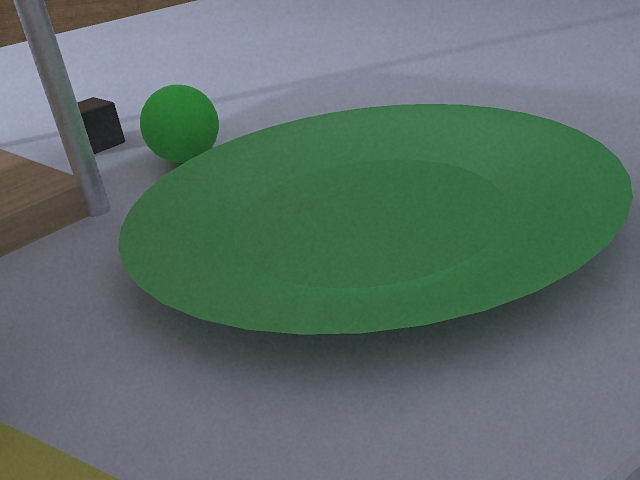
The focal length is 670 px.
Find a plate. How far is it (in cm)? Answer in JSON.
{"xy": [375, 219], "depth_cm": 25.4}
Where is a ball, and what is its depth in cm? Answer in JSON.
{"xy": [179, 123], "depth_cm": 32.4}
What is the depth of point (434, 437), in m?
0.160
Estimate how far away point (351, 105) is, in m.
0.395
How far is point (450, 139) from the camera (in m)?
0.300
